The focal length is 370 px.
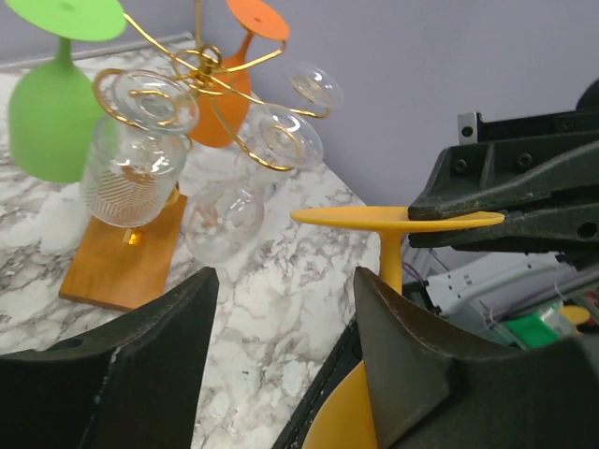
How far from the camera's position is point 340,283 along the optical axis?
2.377 feet

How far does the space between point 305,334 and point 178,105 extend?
1.514 feet

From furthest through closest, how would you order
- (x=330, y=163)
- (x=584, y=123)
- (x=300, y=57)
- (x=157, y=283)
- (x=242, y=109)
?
(x=330, y=163) > (x=300, y=57) > (x=157, y=283) > (x=242, y=109) > (x=584, y=123)

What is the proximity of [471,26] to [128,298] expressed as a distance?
2.373ft

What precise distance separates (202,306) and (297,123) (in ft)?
0.743

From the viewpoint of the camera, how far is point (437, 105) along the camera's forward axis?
75.1 centimetres

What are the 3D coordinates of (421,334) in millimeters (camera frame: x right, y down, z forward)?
(26, 23, 80)

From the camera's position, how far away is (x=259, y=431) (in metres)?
0.503

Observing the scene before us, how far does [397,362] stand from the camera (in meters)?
0.082

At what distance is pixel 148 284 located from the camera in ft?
1.669

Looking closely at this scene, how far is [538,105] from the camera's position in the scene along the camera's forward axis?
0.664m

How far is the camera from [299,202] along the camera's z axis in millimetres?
787

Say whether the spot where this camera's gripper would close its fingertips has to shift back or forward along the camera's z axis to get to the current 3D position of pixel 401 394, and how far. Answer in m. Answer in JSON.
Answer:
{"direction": "back", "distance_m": 0.071}

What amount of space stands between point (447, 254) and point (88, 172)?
2.765 feet

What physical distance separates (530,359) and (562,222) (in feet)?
0.478

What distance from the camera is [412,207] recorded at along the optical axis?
142mm

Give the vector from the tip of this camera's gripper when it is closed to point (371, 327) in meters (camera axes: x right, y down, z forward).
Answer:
(0.027, 0.011, -0.038)

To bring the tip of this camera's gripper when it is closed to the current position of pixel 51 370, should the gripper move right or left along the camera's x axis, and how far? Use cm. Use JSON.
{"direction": "left", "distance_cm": 2.7}

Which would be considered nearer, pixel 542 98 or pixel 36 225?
pixel 36 225

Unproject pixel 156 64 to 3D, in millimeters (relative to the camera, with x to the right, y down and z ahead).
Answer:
(-315, -356, 784)

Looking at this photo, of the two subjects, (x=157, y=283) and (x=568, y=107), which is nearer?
(x=157, y=283)

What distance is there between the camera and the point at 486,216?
0.142 metres

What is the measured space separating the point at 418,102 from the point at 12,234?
0.741m

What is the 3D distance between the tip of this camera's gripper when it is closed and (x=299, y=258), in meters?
0.556

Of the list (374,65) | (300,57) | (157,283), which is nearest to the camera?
(157,283)

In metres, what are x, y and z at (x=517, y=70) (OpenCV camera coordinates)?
(0.386, -0.286, 0.653)

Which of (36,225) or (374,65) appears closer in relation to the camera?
(36,225)
